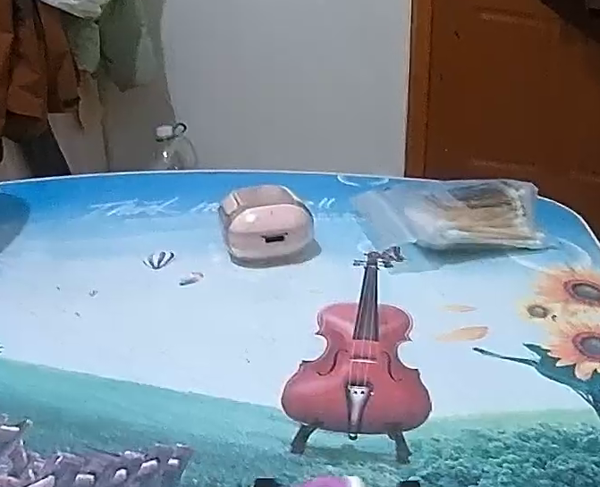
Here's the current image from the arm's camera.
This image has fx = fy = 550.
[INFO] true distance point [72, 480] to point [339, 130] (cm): 157.2
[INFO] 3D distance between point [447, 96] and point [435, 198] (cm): 135.7
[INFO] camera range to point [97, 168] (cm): 173.4
